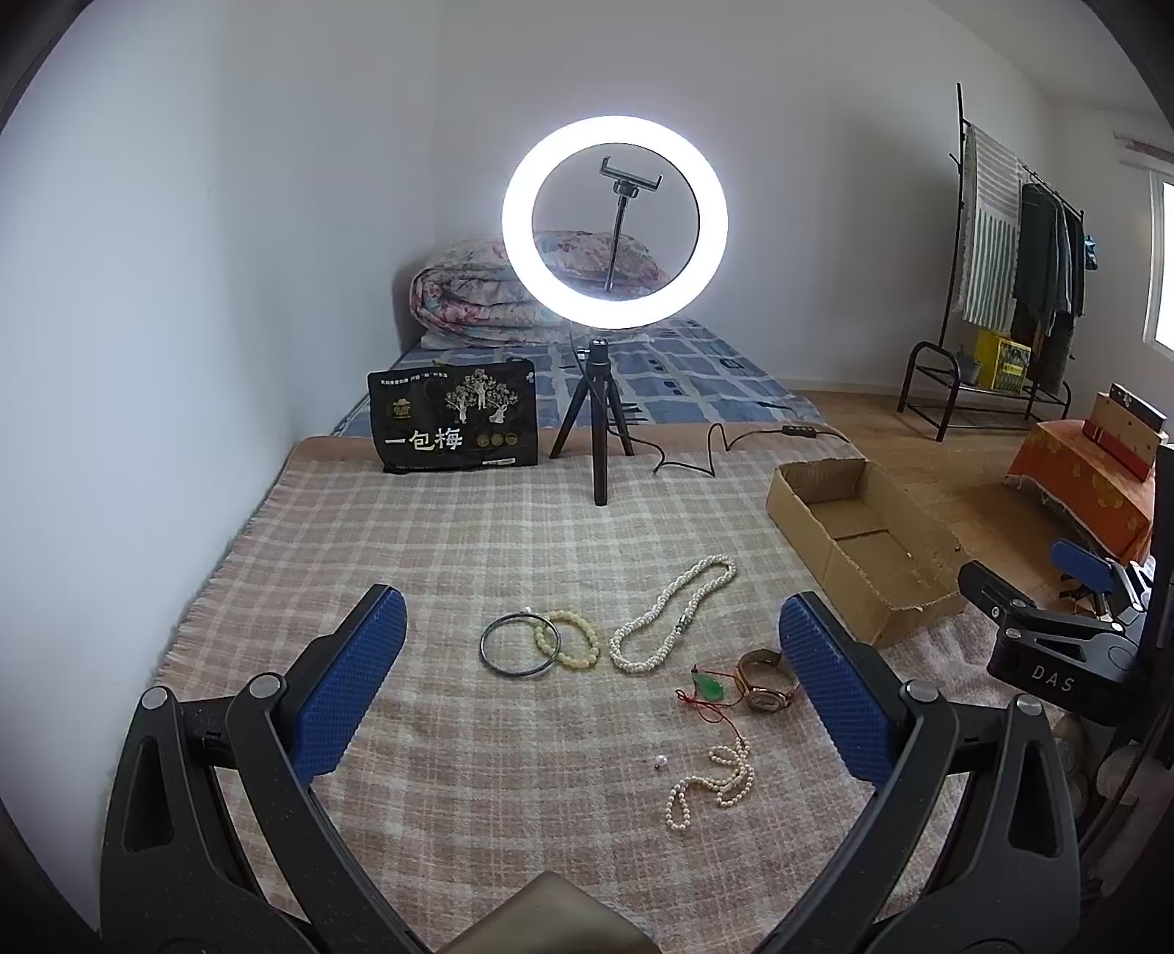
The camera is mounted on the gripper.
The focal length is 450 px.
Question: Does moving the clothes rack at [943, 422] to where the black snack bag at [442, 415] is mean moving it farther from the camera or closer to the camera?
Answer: Closer

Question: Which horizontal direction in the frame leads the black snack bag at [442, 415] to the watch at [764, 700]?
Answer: Right

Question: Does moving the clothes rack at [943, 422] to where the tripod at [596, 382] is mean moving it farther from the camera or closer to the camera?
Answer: Closer

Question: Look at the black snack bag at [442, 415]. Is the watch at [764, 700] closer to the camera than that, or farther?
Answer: Closer

